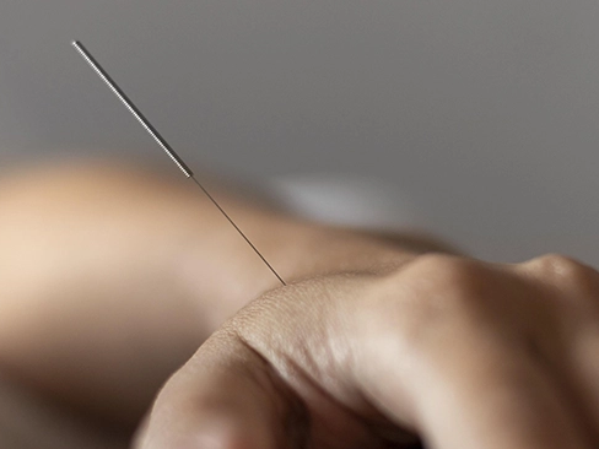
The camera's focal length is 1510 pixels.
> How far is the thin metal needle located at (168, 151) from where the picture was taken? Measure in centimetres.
20.7 centimeters
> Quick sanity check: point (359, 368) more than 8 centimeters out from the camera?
yes
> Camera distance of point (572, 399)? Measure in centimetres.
15.8 centimeters
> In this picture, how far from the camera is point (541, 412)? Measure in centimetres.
15.3 centimeters
